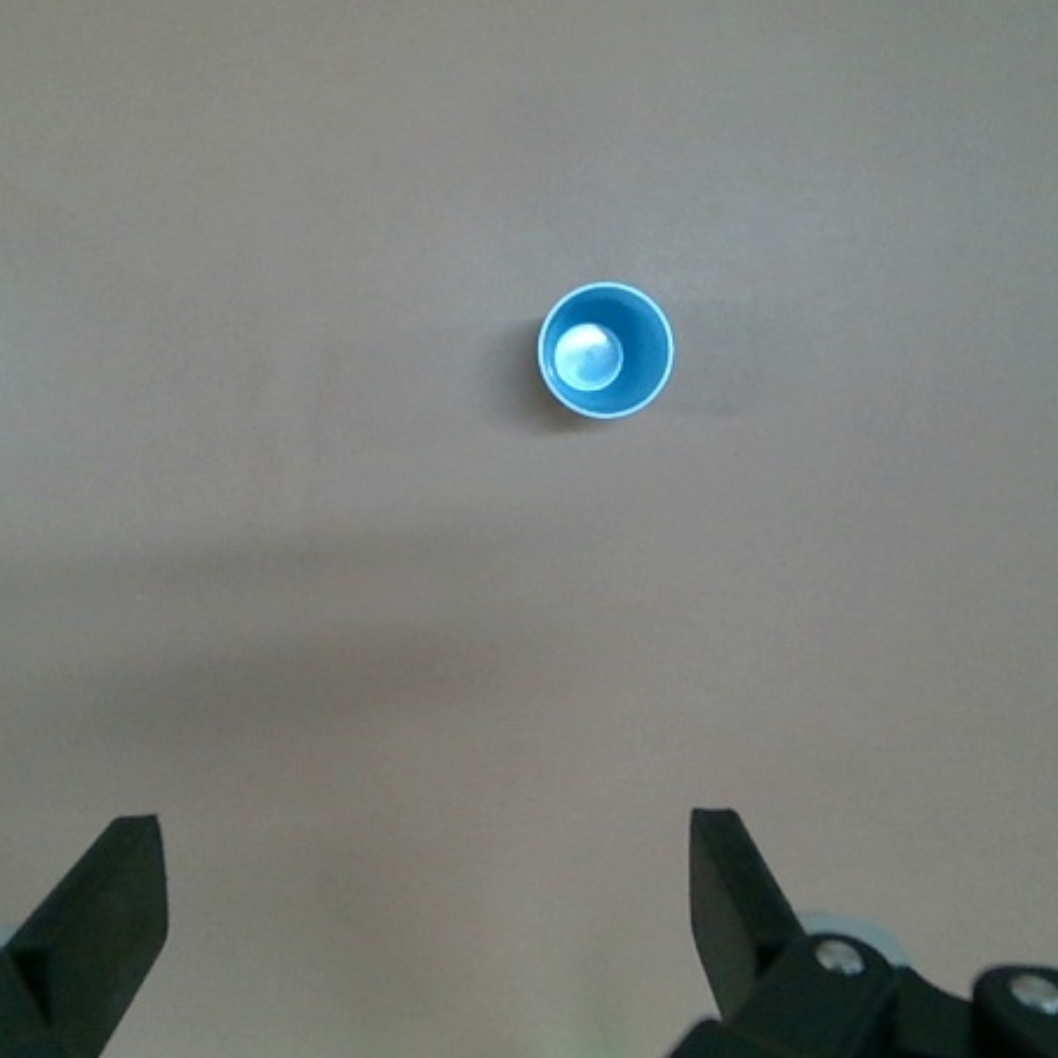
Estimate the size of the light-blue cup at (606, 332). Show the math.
Real span ≈ 8.7 cm
Opposite edges: (606, 283), (606, 417)
Span in the image = 417 - 283 = 134 px
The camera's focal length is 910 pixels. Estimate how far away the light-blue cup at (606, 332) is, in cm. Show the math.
Depth = focal length * real span / span in the image = 910 * 8.7 / 134 = 59.1 cm
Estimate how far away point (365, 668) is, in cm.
66.8
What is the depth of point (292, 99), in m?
0.623
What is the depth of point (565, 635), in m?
0.661
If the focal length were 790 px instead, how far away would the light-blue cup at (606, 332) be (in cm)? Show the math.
Depth = focal length * real span / span in the image = 790 * 8.7 / 134 = 51.3 cm
